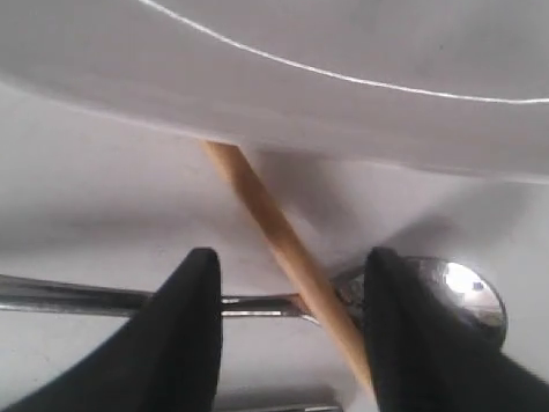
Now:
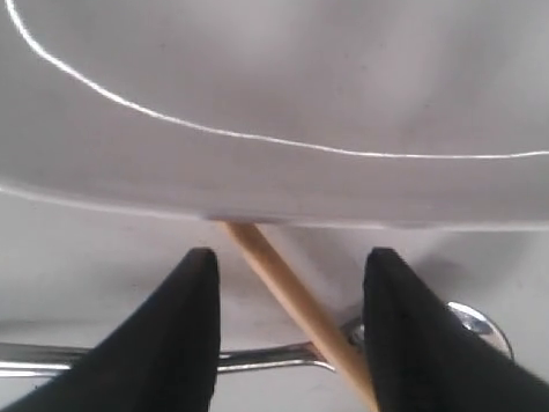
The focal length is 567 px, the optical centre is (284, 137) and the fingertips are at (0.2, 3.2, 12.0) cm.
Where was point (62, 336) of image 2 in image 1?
[42, 264]
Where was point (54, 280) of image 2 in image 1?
[39, 205]
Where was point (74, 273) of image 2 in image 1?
[59, 198]
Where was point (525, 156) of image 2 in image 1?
[531, 103]
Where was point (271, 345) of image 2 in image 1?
[256, 292]
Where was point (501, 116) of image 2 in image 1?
[515, 64]
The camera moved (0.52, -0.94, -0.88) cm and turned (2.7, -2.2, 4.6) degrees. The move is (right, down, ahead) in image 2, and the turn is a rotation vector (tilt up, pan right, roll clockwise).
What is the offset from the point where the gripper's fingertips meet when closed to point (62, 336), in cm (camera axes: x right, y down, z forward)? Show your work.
Same point in image 1: (42, 264)
Lens distortion: small
Corrected for the turn = (42, 264) rotated by (-2.7, 2.2, -4.6) degrees = (76, 308)
Parallax in y = 308 − 336 = -28 px
Pixels from centre = 308 − 137 = 171 px
Depth = (focal length × move down − pixels from centre × move ahead) ÷ parallax = (567 × (-0.94) − 171 × (-0.88)) ÷ (-28) = (-532.98 − (-150.48)) ÷ (-28) = -382.5 ÷ (-28) = 13.7 cm
Right of the camera = (x − centre x) × depth ÷ focal length = (62 − 284) × 13.7 ÷ 567 = -5.4 cm
Down from the camera = (y − centre y) × depth ÷ focal length = (336 − 137) × 13.7 ÷ 567 = 4.8 cm
Offset = (right, down, depth) − fingertips = (-5.4, 4.8, 13.7) − (0.2, 3.2, 12.0) = (-5.6, 1.6, 1.7) cm
If I closed now, would that point be between the fingertips? no
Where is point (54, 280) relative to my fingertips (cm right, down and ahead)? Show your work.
Same point in image 1: (39, 205)
Lens distortion: small
Corrected for the turn = (39, 205) rotated by (-2.7, 2.2, -4.6) degrees = (70, 249)
Parallax in y = 249 − 280 = -31 px
Pixels from centre = 249 − 137 = 112 px
Depth = (focal length × move down − pixels from centre × move ahead) ÷ parallax = (567 × (-0.94) − 112 × (-0.88)) ÷ (-31) = (-532.98 − (-98.56)) ÷ (-31) = -434.42 ÷ (-31) = 14.0 cm
Right of the camera = (x − centre x) × depth ÷ focal length = (54 − 284) × 14.0 ÷ 567 = -5.7 cm
Down from the camera = (y − centre y) × depth ÷ focal length = (280 − 137) × 14.0 ÷ 567 = 3.5 cm
Offset = (right, down, depth) − fingertips = (-5.7, 3.5, 14.0) − (0.2, 3.2, 12.0) = (-5.9, 0.3, 2.0) cm
If I closed now, would that point be between the fingertips? no
